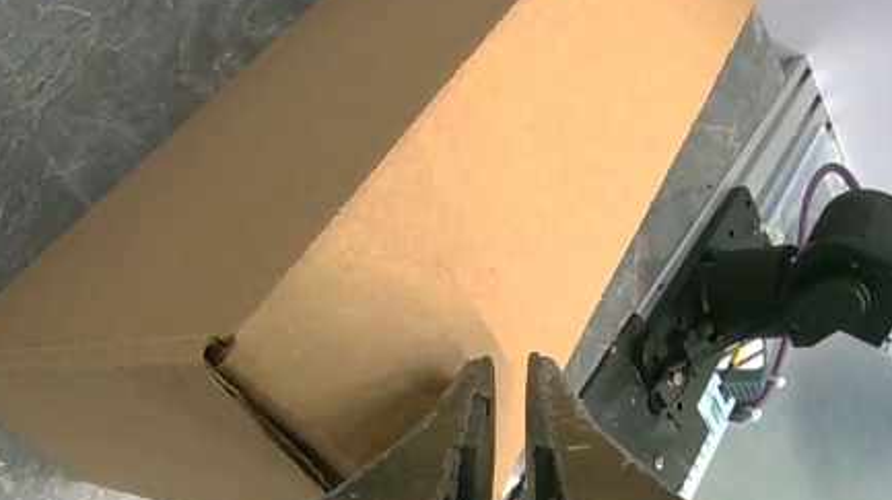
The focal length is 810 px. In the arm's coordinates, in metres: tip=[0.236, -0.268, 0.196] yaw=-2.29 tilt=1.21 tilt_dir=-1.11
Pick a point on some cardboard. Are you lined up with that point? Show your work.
Cardboard: pixel (417, 186)
Spot straight below the gripper: (123, 396)
Offset right in the picture ≈ -0.017 m (measured parallel to the ground, though from here the point appears right of the landing spot)
Offset up in the picture ≈ 0.033 m
Picture right, in the arm's axes = (cos(yaw), sin(yaw)) = (cos(-2.29), sin(-2.29)) = (-0.659, -0.752)
Picture up, in the arm's axes = (-sin(yaw), cos(yaw)) = (0.752, -0.659)
Move = offset right × picture right + offset up × picture up = -0.017 × (-0.659, -0.752) + 0.033 × (0.752, -0.659) = (0.036, -0.009) m
New position = tip + move = (0.236, -0.268) + (0.036, -0.009) = (0.272, -0.277) m
Distance to move = √(0.036² + (-0.009)²) = 0.037 m
Lined up (within 0.02 m)? 0.037 ≥ 0.02, so no
